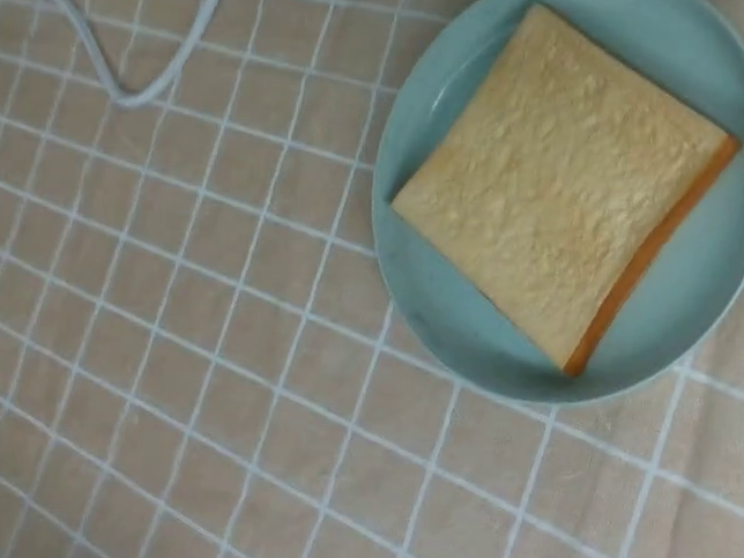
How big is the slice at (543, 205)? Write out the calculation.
Physical size ≈ 11.2 cm
Edges: (482, 292), (636, 74)
Size in pixels = √((636 − 482)² + (292 − 74)²) = 267 px
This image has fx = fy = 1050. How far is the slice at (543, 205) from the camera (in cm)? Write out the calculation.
Distance = focal length × physical size ÷ size in pixels = 1050 × 11.2 ÷ 267 = 44.0 cm
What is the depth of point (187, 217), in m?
0.593
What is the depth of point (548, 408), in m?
0.449
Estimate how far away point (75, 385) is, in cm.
61.3
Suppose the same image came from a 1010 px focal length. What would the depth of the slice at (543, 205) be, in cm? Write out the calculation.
Distance = focal length × physical size ÷ size in pixels = 1010 × 11.2 ÷ 267 = 42.4 cm
